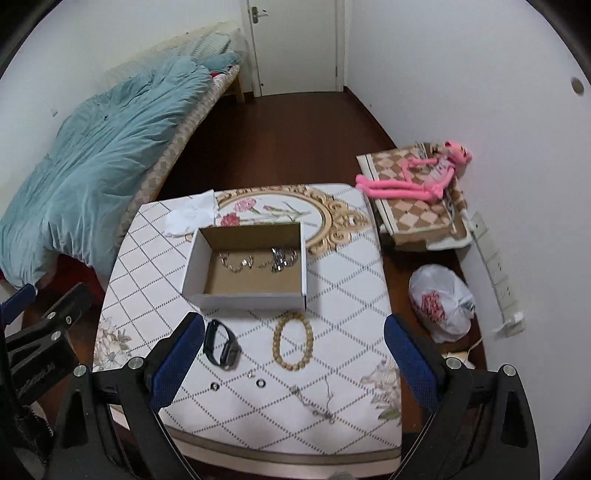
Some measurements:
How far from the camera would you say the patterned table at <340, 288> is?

Looks like 0.364 m.

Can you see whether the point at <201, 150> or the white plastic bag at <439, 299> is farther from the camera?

It would be the point at <201, 150>.

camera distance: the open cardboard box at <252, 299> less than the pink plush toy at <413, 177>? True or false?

True.

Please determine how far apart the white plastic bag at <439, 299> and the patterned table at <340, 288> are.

The distance is about 0.452 m.

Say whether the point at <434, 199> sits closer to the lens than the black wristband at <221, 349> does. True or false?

False.

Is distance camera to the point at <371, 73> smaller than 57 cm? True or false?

False.

